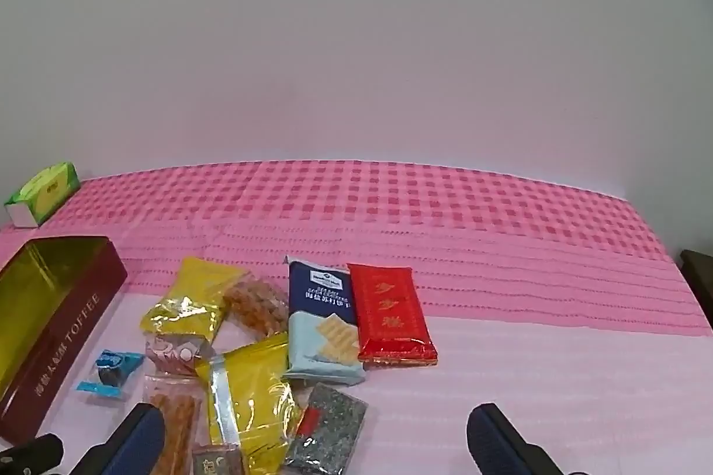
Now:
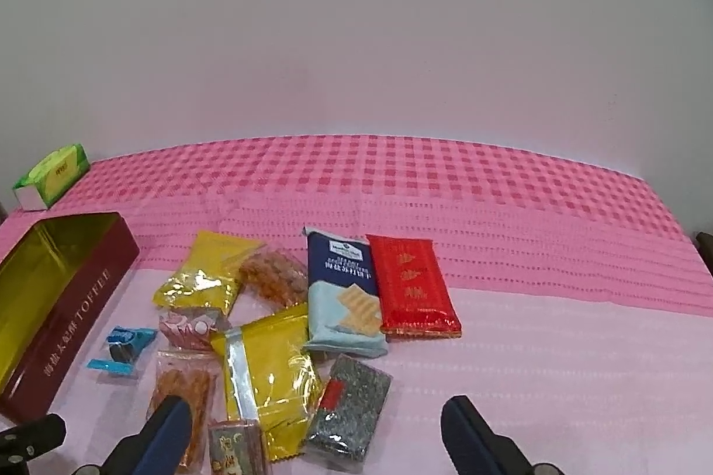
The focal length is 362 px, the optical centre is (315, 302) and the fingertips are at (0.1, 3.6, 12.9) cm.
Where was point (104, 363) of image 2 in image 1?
[93, 385]
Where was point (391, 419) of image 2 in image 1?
[366, 444]
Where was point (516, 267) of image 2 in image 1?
[493, 295]
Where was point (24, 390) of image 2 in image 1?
[16, 409]
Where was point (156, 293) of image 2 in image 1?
[143, 318]
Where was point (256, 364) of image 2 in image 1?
[238, 390]
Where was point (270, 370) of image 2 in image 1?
[251, 396]
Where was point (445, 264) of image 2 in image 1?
[423, 293]
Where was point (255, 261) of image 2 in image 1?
[238, 289]
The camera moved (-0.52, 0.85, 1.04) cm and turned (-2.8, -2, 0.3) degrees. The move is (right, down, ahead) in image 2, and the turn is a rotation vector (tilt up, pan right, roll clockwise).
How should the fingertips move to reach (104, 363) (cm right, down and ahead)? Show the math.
Same point in image 1: (93, 385)
Lens distortion: too large to triangulate
Depth by eye ≈ 24.2 cm
Right of the camera ≈ -16.2 cm
Down from the camera ≈ 4.7 cm
From the fingertips = (right, down, depth) - fingertips = (-16.2, 4.7, 24.2) - (0.1, 3.6, 12.9) = (-16.3, 1.1, 11.3) cm
Between the fingers? no
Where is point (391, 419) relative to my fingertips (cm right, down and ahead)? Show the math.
Same point in image 1: (366, 444)
Lens distortion: small
Corrected for the turn = (366, 444) rotated by (2.8, 2, -0.3) degrees = (379, 424)
Parallax in x = 379 - 391 = -12 px
Pixels from centre = 379 - 315 = 64 px
Depth = (focal length * move right - pixels from centre * move ahead) / parallax = (362 * (-0.52) - 64 * 1.04) / (-12) = (-188.24 - 66.56) / (-12) = -254.8 / (-12) = 21.2 cm
Right of the camera ≈ 4.7 cm
Down from the camera ≈ 7.2 cm
From the fingertips = (right, down, depth) - fingertips = (4.7, 7.2, 21.2) - (0.1, 3.6, 12.9) = (4.6, 3.6, 8.3) cm
Between the fingers? no
